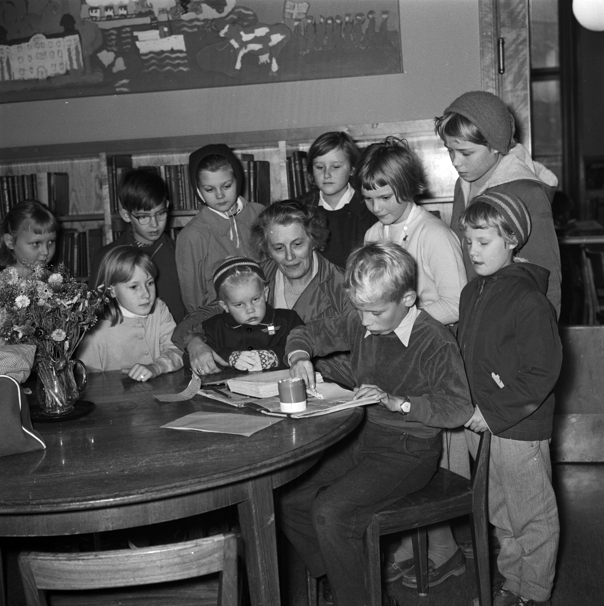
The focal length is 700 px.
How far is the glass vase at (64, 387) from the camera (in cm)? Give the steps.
Opposite edges: (60, 360), (60, 414)
Real size ≈ 15.6 cm
Size in pixels = 414 − 360 = 54 px
Depth = focal length × real size ÷ size in pixels = 700 × 15.6 ÷ 54 = 202.2 cm
